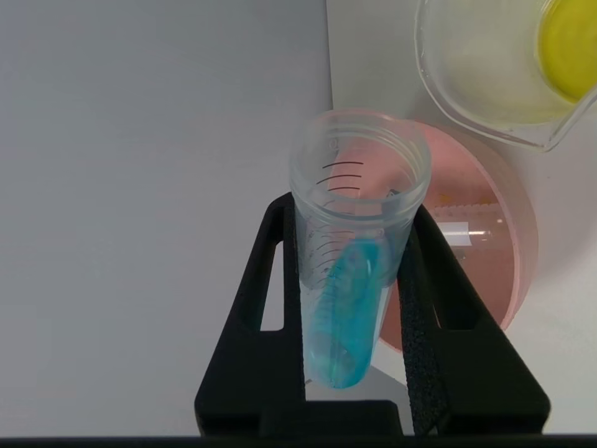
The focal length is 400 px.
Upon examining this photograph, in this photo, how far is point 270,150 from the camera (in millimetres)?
338

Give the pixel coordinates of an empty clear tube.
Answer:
(464, 232)

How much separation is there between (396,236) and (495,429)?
5.0 cm

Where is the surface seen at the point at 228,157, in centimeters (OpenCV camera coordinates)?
(-5.4, -5.2, 31.5)

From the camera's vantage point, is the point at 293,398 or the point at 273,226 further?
the point at 273,226

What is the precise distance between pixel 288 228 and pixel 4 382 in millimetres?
252

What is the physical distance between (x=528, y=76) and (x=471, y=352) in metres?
0.211

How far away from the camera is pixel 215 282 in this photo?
1.071 ft

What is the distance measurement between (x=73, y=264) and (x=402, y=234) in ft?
0.787

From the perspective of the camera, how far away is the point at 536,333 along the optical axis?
10.31 inches

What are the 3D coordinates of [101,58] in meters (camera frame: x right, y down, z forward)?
(-0.124, -0.104, 0.254)

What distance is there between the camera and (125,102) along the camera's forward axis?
0.266 m

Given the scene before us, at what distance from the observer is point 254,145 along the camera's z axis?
0.326 meters

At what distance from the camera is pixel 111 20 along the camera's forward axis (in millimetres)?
254

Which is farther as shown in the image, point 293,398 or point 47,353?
point 47,353

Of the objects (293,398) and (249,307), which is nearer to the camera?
(293,398)

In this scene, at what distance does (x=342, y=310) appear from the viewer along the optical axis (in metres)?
0.122

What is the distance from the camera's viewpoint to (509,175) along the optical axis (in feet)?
0.681
